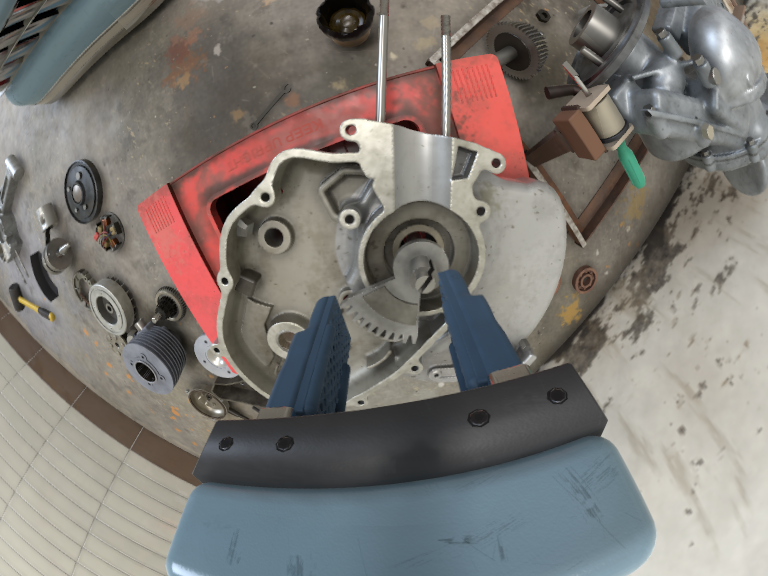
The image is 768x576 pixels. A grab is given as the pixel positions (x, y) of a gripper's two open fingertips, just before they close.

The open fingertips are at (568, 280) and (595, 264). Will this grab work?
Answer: Yes

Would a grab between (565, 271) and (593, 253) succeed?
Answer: No

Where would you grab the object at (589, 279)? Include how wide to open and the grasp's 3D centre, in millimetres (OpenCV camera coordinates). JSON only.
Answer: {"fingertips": [[572, 293], [594, 262]], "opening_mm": 82, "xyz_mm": [418, -20, 539]}

